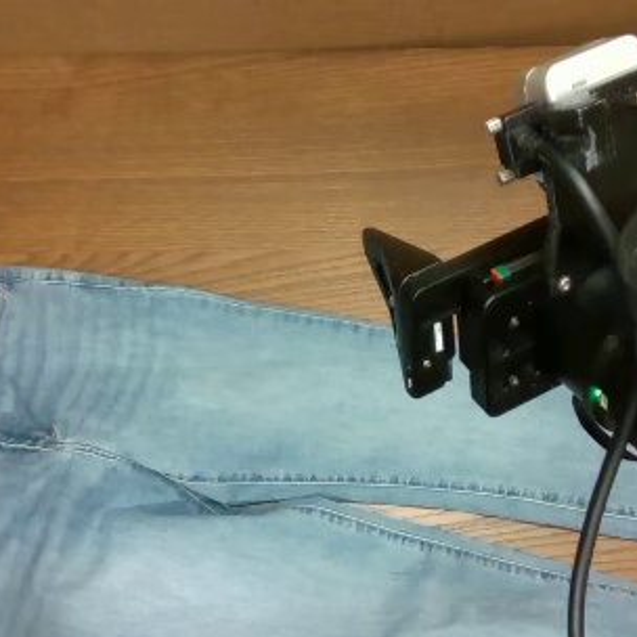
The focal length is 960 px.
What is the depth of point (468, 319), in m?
0.366
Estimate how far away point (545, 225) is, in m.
0.376
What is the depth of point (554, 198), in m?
0.462
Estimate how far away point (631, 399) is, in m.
0.343
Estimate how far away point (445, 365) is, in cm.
39.6
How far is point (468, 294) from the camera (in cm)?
36.0
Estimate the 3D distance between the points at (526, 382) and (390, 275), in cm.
7.3
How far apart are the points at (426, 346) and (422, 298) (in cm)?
2.5
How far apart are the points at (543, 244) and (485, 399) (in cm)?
6.6
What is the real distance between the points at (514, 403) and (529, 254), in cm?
6.6
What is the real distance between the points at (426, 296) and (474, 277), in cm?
2.0
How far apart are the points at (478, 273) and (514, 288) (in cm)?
1.5
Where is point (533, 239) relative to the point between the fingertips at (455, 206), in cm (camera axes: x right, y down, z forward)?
1.8, 2.8, -8.4
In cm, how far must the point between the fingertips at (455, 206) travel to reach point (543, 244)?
9.4
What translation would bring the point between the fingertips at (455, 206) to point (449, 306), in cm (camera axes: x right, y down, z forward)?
-1.4, 5.3, -7.7
